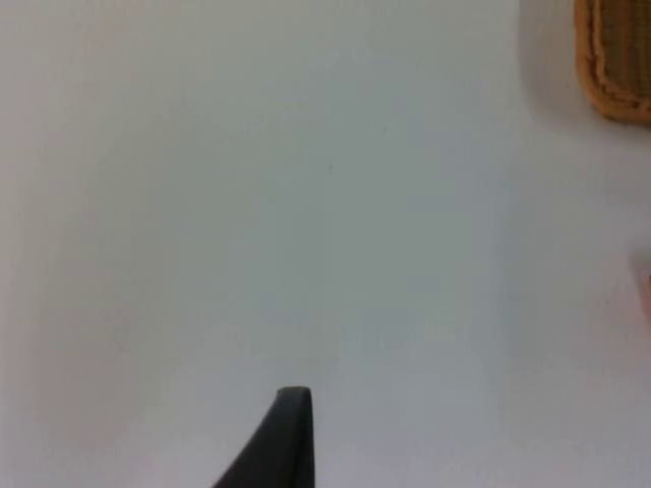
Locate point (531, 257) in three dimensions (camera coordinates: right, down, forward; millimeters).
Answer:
(136, 2, 421)

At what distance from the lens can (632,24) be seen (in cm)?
44.4

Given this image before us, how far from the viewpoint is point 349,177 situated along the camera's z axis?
1.438ft

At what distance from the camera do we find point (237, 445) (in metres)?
0.376

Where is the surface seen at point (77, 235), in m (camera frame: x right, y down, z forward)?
(-0.167, -0.013, 0.417)

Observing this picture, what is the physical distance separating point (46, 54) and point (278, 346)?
11.11 inches

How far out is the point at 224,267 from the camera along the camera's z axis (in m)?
0.413

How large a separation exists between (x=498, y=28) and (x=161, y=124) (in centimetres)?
26.7

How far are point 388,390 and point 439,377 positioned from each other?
3.4 cm

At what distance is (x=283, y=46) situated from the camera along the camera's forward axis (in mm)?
477

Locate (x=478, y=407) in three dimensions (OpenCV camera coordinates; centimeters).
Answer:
(9.2, 9.4, 38.7)

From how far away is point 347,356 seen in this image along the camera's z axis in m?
0.395

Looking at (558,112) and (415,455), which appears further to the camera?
(558,112)

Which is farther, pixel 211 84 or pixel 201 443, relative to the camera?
pixel 211 84

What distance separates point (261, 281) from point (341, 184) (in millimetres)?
89

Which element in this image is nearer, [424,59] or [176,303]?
[176,303]

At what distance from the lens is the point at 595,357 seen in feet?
1.311

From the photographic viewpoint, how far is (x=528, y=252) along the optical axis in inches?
16.64

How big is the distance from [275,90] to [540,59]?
0.203 metres

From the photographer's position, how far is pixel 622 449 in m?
0.381

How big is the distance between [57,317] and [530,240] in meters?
0.314
